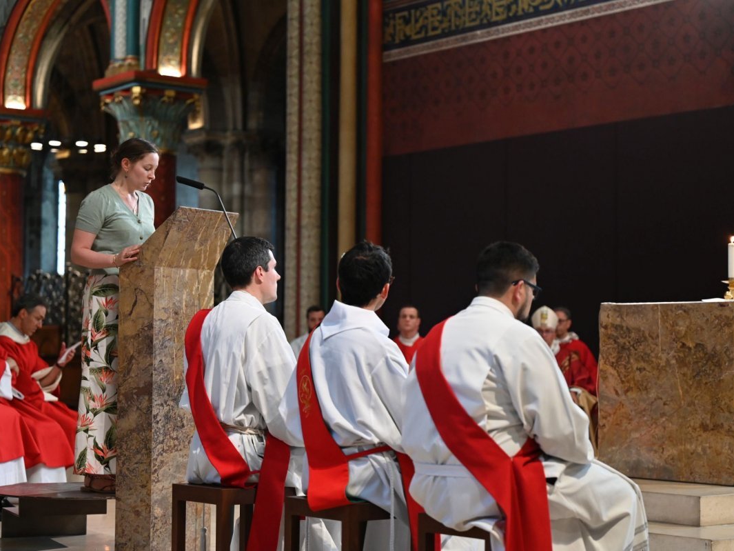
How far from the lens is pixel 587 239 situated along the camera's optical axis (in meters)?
8.76

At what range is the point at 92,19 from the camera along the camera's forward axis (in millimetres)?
16460

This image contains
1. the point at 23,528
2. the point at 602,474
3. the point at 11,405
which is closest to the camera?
the point at 602,474

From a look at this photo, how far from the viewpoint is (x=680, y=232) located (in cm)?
820

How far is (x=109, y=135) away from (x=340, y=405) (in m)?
16.7

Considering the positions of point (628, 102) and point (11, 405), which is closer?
point (11, 405)

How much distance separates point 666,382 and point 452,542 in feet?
5.44

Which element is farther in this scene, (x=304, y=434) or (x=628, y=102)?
(x=628, y=102)

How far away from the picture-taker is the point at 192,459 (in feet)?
13.3

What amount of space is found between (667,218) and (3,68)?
30.5ft

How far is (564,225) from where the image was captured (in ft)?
29.3

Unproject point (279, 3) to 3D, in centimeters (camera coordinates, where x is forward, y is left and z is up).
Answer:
(1587, 115, 358)

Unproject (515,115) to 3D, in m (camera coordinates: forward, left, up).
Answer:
(9.33, -1.15, 1.24)

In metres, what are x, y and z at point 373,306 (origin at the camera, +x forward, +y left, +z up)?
(3.73, -0.02, -0.10)

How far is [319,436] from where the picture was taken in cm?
365

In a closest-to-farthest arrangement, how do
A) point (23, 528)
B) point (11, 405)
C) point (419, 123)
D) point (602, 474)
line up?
point (602, 474), point (23, 528), point (11, 405), point (419, 123)

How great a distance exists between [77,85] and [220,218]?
15782mm

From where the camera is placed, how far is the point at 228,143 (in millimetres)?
16637

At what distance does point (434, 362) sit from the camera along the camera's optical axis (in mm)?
3132

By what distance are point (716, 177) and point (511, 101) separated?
1949 millimetres

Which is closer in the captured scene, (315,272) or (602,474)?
(602,474)

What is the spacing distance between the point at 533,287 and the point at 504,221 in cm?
622

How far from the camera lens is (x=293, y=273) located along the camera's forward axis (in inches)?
424
